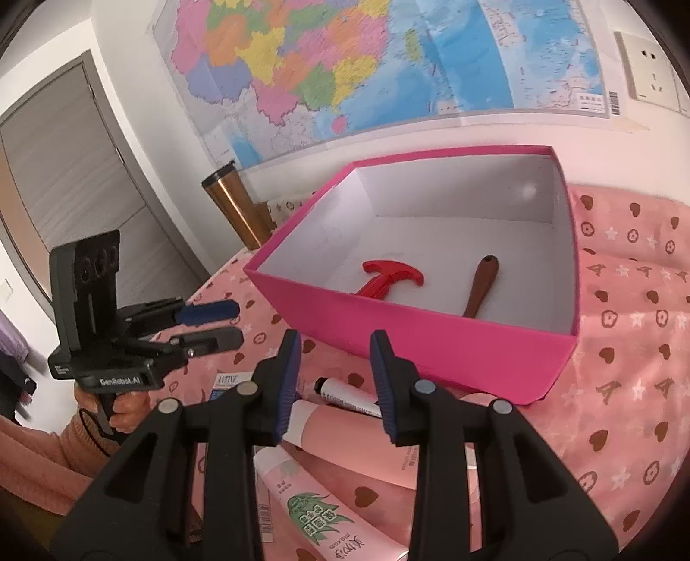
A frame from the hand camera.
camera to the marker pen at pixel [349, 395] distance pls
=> Around 202 mm.
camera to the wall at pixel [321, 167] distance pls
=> Around 485 mm.
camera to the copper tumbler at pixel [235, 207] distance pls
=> Around 525 mm.
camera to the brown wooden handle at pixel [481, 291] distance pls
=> Around 230 mm.
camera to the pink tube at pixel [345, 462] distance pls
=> Around 157 mm.
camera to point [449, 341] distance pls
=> Around 143 mm.
